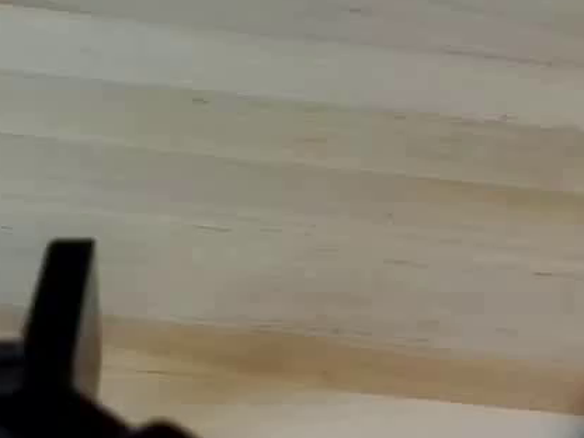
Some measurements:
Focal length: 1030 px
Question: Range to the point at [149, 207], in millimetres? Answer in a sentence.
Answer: Relative to the camera, the point at [149, 207] sits at a depth of 563 mm.

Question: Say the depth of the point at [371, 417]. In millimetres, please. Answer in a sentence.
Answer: The point at [371, 417] appears at a camera distance of 619 mm.

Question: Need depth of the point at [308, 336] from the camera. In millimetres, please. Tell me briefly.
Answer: The depth of the point at [308, 336] is 597 mm.

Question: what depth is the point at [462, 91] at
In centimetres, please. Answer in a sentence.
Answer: The point at [462, 91] has a depth from the camera of 55.7 cm.

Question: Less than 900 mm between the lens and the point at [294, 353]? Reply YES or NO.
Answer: YES

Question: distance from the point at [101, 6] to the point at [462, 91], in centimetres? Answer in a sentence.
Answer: In the real scene, the point at [101, 6] and the point at [462, 91] are separated by 19.6 cm, point to point.

